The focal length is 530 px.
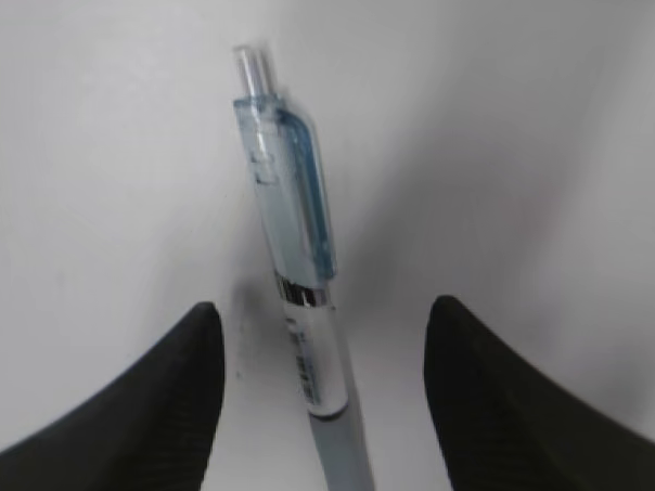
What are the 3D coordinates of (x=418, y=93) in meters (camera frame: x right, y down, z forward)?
(0.021, -0.035, 0.120)

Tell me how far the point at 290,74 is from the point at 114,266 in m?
0.063

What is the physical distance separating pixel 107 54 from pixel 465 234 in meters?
0.092

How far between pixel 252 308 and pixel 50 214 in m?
0.053

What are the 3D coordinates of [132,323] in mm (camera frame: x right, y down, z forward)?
(-50, 20, 138)

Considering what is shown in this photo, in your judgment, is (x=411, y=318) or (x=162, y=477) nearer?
(x=162, y=477)

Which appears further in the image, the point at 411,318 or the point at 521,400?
the point at 411,318

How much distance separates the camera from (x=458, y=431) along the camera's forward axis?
10.1 cm

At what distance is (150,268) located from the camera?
0.434 feet

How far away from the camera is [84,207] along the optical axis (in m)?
0.126

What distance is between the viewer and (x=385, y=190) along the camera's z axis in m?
0.128

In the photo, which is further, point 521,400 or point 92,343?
point 92,343

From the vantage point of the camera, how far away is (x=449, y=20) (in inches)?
4.52

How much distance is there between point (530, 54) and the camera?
11.8 cm

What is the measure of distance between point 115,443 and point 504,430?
5.3 centimetres

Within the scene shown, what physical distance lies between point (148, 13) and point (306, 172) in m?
0.047

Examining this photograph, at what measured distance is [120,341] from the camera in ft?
0.457

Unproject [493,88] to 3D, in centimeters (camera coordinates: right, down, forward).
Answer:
(3.8, -3.6, 12.0)

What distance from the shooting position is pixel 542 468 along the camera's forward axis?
0.210 feet

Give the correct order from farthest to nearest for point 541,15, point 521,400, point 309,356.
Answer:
point 309,356
point 541,15
point 521,400

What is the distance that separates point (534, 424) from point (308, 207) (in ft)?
0.226

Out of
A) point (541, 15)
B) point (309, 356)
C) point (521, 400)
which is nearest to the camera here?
point (521, 400)

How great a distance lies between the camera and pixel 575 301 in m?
0.140
